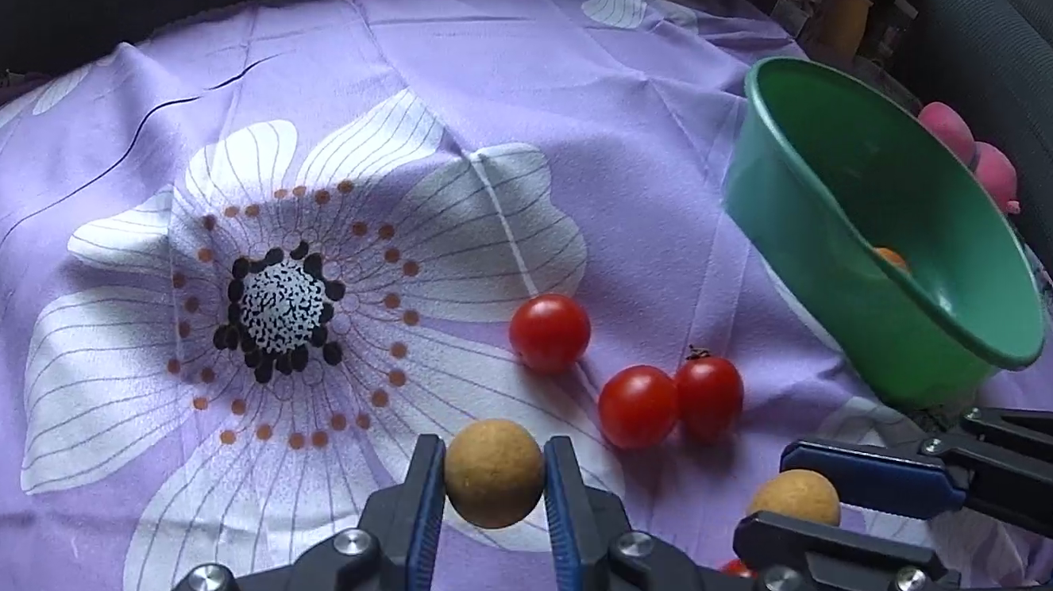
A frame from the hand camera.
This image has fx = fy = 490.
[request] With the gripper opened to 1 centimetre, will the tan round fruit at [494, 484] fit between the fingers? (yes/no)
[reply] no
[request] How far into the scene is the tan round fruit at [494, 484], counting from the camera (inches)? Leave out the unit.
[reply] 4
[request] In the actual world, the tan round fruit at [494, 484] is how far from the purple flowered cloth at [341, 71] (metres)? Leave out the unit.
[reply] 0.27
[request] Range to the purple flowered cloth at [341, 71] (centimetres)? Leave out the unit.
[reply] 26
